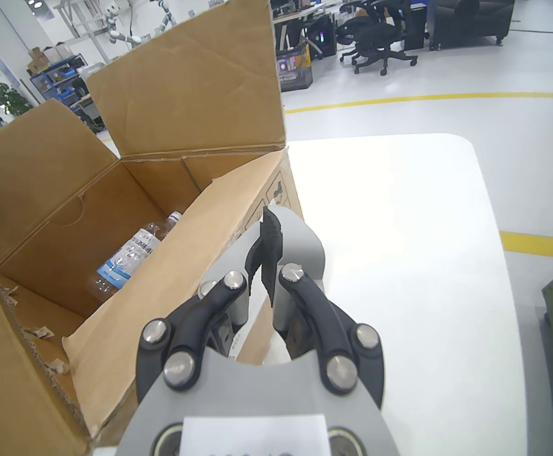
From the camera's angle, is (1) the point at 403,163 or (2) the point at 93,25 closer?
(1) the point at 403,163

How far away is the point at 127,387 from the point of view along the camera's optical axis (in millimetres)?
109

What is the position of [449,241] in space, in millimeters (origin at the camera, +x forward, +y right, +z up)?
(274, 220, -18)

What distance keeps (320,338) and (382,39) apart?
3.202 meters

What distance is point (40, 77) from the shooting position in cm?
374.2

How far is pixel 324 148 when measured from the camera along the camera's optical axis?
0.480 m

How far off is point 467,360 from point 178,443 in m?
0.261

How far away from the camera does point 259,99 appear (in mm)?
195

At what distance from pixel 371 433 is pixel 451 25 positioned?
11.905 ft

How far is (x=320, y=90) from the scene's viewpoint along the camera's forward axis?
7.994 feet

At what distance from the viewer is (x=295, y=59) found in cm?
245.0

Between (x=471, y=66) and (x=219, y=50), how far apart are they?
291.9 cm

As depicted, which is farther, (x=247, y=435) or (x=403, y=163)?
(x=403, y=163)

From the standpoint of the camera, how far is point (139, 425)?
48mm

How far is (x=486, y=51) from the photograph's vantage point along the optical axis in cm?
203.0

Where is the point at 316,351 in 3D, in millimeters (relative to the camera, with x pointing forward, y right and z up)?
(65, 12, -37)

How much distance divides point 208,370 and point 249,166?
19.4 cm

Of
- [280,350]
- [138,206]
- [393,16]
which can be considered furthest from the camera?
[393,16]

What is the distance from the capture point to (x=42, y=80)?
3783 millimetres

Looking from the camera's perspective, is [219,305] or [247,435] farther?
[219,305]

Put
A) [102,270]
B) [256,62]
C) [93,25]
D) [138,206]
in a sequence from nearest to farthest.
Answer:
1. [256,62]
2. [102,270]
3. [138,206]
4. [93,25]

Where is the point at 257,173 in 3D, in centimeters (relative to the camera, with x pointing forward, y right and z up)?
(20.1, -1.9, 5.1)

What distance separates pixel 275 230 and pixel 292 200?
0.129m
